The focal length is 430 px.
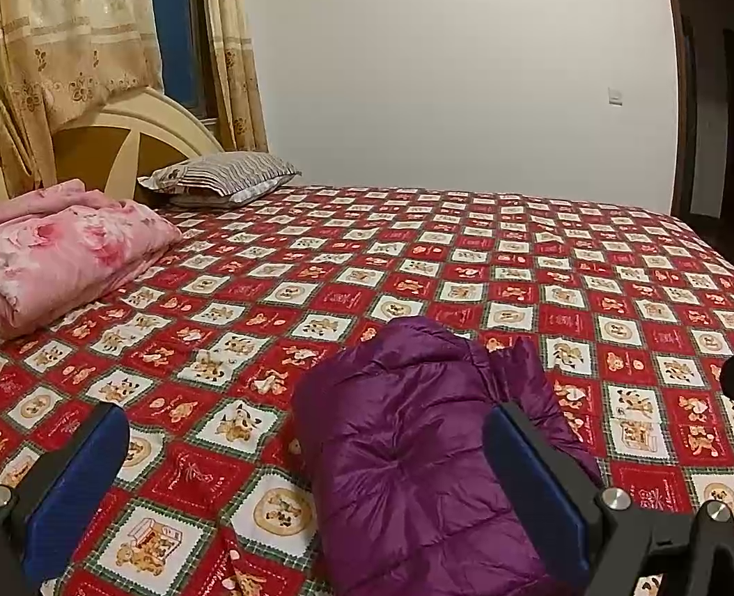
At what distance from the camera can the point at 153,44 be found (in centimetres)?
132.7

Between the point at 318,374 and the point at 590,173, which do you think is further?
the point at 590,173

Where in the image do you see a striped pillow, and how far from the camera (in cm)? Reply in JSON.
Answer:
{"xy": [223, 175], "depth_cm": 136.2}

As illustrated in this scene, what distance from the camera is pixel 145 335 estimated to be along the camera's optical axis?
0.619 m

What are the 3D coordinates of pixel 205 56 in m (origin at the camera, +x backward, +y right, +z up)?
(-1.715, -0.741, 1.160)

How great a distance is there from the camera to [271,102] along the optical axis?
2.326 m

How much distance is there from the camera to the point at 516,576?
224mm

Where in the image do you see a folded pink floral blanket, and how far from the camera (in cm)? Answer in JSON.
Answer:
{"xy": [49, 255], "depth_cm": 63.0}

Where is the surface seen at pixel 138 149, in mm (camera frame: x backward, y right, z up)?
(-1334, -815, 543)

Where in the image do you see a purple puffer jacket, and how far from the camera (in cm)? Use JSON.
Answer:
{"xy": [411, 477], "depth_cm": 30.6}

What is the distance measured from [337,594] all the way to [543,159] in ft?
7.728

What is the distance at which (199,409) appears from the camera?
464 mm

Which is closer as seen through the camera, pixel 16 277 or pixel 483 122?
pixel 16 277

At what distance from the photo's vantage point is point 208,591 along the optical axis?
25.3cm

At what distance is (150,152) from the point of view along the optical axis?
1395 mm

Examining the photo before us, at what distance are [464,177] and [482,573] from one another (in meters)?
2.275

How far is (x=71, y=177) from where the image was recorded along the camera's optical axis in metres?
1.058

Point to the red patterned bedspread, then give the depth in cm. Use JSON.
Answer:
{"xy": [544, 262], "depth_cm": 89.3}

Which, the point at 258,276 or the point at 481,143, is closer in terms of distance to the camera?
the point at 258,276

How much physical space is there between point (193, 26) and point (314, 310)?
1.752 m

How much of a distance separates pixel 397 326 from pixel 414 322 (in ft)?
0.074
